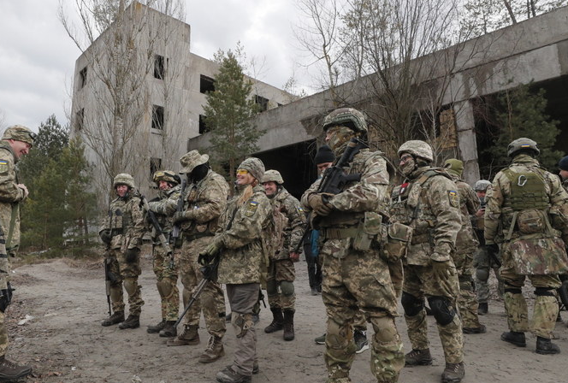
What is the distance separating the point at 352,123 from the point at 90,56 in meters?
15.1

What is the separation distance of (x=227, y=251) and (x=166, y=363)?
1.39 metres

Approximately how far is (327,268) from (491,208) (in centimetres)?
280

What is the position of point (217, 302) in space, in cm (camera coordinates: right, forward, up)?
(-71, 416, -118)

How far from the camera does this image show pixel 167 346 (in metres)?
4.56

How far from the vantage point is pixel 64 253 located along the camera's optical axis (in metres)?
15.0

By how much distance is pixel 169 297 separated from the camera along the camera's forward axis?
510cm

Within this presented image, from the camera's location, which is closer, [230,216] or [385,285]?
[385,285]

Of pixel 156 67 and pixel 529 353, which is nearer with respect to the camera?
pixel 529 353

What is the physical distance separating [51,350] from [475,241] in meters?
5.36

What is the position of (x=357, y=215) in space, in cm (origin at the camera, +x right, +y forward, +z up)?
(52, 284, -17)

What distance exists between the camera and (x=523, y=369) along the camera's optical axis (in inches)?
151

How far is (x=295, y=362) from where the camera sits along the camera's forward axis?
4.02m

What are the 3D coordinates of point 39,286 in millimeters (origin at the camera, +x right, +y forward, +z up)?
(-6210, 9655, -2425)

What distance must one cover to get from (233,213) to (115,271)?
9.28 ft

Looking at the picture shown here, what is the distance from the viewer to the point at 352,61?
1100 centimetres

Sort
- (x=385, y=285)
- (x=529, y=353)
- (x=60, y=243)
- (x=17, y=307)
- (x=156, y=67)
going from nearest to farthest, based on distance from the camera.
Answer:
1. (x=385, y=285)
2. (x=529, y=353)
3. (x=17, y=307)
4. (x=60, y=243)
5. (x=156, y=67)

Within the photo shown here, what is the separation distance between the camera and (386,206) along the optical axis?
3.09 meters

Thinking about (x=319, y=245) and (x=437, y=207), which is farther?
(x=437, y=207)

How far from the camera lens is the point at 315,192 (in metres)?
2.95

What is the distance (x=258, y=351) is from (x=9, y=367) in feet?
7.87

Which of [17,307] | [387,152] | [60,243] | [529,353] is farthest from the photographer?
[60,243]

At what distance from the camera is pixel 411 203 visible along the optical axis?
3.93 m
